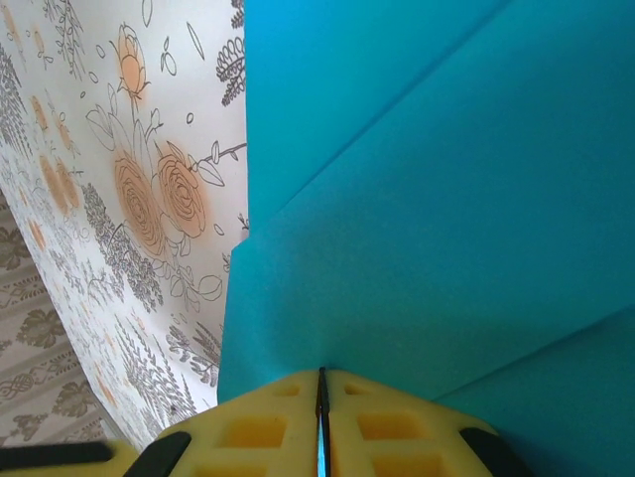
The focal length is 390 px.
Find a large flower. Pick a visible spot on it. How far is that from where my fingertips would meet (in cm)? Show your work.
Where the fingertips would meet: at (325, 386), depth ~ 9.3 cm
Large flower: at (137, 203), depth ~ 14.7 cm
Ahead = object depth - fingertip depth = 14.7 - 9.3 = 5.4 cm
Right of the fingertips ~ -7.1 cm
Down from the fingertips ~ -4.9 cm
Straight-line distance = sqrt(ahead**2 + right**2 + down**2) = sqrt(5.4**2 + (-7.1)**2 + (-4.9)**2) = 10.2 cm
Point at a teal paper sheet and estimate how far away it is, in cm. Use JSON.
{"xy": [463, 238], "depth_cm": 5.6}
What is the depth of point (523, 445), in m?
0.060
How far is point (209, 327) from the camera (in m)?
0.139
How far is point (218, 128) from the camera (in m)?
0.090
